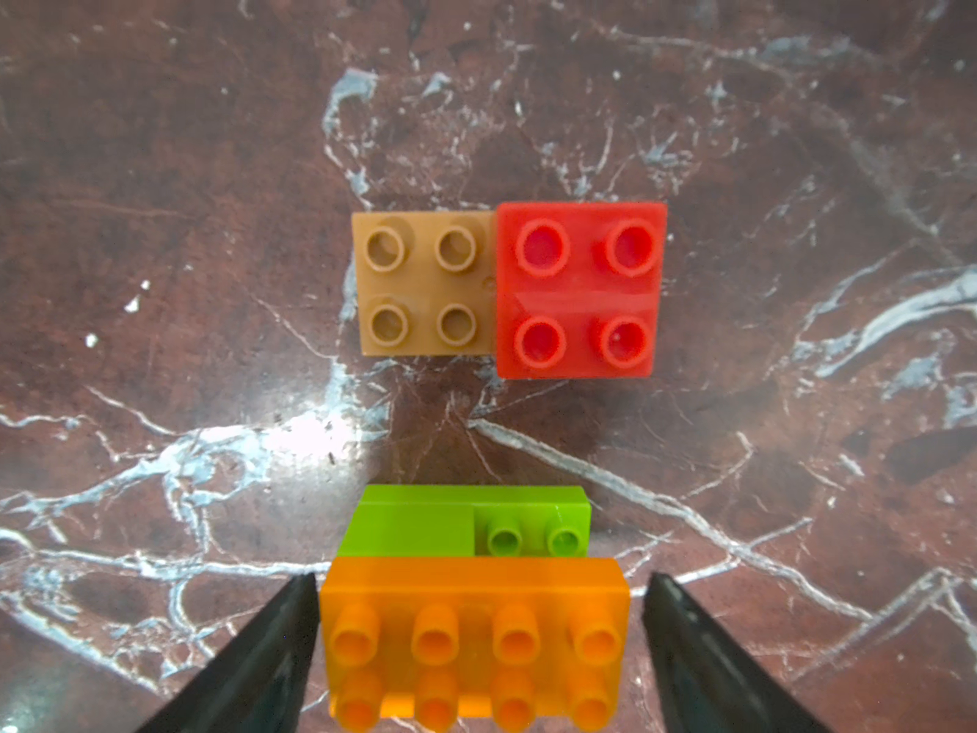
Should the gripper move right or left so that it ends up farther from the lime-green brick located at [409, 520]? right
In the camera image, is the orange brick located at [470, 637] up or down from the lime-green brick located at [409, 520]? down
